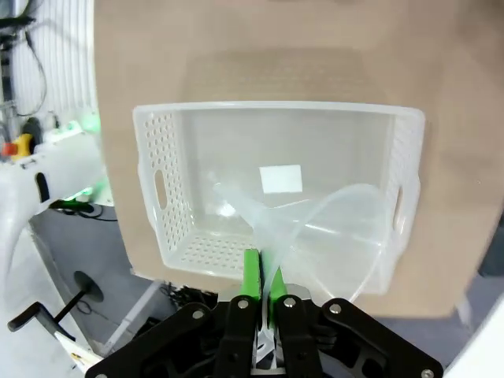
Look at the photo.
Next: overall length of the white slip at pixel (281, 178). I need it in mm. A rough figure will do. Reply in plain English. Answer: Best guess, 50 mm.
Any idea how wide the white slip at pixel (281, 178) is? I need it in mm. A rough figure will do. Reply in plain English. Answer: Close to 35 mm.
